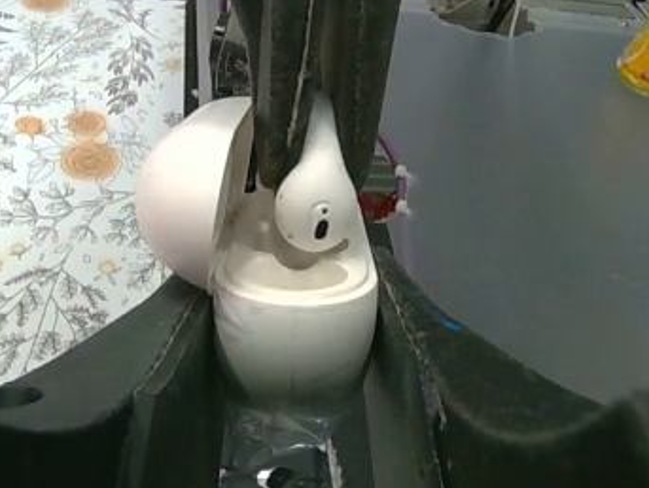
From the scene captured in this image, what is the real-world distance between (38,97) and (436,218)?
30.7 cm

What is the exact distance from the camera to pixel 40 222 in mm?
460

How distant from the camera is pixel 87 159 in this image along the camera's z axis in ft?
1.659

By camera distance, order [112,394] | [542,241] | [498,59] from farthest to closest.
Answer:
[498,59], [542,241], [112,394]

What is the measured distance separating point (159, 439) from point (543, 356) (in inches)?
16.88

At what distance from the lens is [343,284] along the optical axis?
106 millimetres

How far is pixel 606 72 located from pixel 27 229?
0.561 m

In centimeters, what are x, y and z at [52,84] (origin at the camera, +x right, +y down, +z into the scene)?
(-20.9, -12.2, 55.3)

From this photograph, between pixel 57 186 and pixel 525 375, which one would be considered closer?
pixel 525 375

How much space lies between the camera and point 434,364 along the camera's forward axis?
0.087 m

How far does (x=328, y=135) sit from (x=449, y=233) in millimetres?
428

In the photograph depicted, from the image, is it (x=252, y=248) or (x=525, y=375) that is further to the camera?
(x=252, y=248)

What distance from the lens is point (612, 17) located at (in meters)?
0.808

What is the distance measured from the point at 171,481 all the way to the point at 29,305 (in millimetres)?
371

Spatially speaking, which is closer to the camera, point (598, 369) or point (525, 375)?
point (525, 375)

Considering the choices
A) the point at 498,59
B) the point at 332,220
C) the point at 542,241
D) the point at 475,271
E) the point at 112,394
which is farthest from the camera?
the point at 498,59

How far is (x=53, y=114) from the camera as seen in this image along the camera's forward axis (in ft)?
1.736

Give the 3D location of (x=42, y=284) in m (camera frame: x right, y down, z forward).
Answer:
(-0.164, 0.023, 0.429)

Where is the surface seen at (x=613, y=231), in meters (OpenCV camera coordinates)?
(0.218, -0.010, 0.567)

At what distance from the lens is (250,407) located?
0.109 meters

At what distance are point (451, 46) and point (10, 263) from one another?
1.498 ft

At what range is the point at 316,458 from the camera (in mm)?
394

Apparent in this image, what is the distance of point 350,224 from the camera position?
11.3cm
